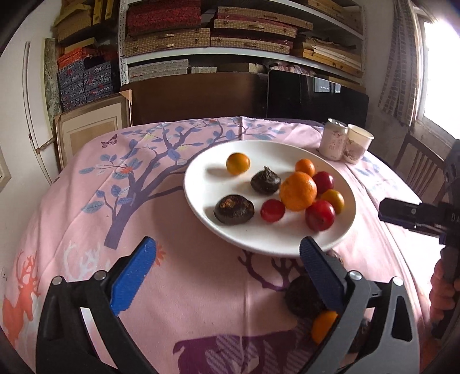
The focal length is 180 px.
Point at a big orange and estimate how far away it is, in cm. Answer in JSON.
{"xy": [298, 190], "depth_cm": 18.5}
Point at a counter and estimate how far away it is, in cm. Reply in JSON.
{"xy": [201, 288], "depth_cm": 15.5}
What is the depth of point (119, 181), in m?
0.28
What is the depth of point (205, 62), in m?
0.97
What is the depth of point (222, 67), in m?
1.01
